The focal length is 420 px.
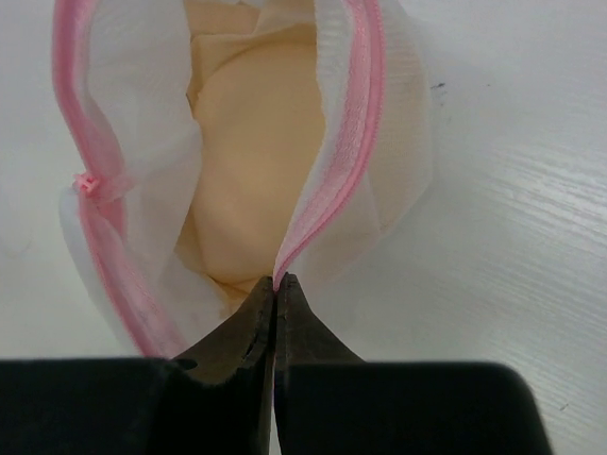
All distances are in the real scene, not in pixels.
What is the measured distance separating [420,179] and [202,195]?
0.113 m

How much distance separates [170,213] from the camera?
0.695 feet

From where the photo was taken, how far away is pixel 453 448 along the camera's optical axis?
0.030 meters

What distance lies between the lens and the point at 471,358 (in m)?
0.225

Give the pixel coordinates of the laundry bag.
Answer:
(383, 174)

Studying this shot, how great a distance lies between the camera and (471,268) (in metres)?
0.220

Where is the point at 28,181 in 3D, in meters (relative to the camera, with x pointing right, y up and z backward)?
(-0.206, 0.035, -0.308)

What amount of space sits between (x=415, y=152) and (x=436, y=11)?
71 millimetres

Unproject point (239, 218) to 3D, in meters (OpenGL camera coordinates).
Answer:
(-0.032, 0.005, -0.213)

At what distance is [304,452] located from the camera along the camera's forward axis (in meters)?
0.029

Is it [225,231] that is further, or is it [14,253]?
[14,253]

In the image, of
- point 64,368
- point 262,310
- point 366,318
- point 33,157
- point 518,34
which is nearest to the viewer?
point 64,368

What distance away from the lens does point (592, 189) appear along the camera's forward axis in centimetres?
19.9

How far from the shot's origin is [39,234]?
0.311 metres

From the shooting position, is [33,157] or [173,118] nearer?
[173,118]

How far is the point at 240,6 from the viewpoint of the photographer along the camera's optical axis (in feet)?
0.721

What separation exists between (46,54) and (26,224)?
0.126 m

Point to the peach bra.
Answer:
[255, 132]

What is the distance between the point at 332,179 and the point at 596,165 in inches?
5.52
